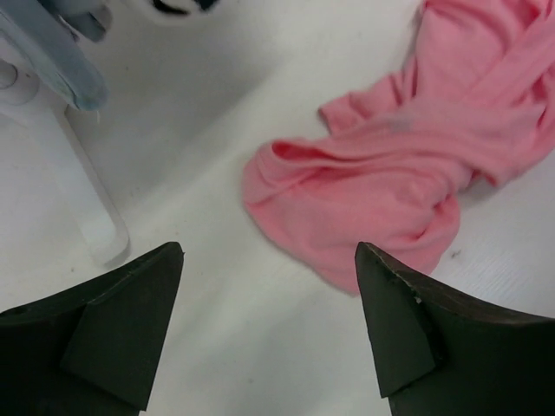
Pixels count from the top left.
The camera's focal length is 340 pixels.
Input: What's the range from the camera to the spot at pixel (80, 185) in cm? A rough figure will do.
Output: 30 centimeters
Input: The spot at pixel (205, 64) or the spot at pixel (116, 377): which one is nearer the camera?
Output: the spot at pixel (116, 377)
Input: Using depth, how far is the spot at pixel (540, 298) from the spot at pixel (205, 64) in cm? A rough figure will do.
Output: 38 centimeters
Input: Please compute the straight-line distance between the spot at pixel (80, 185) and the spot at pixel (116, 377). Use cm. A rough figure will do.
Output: 26 centimeters
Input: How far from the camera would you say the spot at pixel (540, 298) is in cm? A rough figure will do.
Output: 28 centimeters
